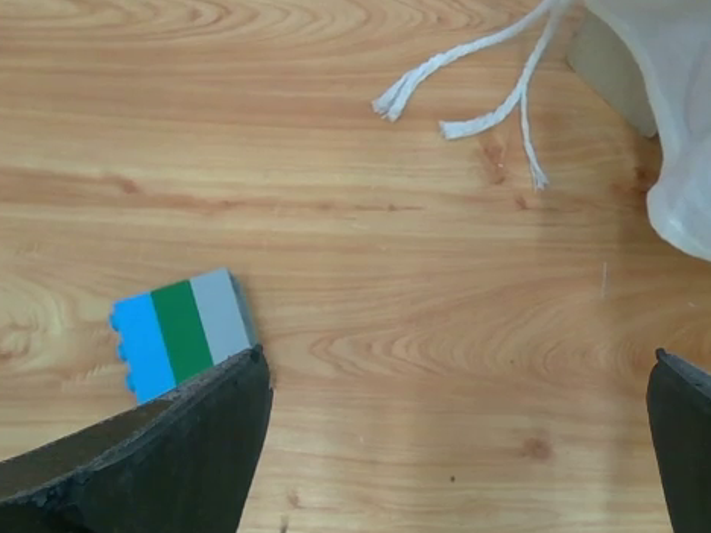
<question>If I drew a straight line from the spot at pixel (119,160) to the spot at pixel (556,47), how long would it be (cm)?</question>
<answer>27.0 cm</answer>
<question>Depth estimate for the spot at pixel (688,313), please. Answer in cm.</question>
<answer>35.6 cm</answer>
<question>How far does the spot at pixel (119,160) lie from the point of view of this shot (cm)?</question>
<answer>39.9 cm</answer>
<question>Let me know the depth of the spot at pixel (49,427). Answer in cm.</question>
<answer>36.3 cm</answer>
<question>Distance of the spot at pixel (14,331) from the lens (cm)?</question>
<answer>37.7 cm</answer>
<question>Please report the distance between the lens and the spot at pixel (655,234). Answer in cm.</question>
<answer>36.9 cm</answer>
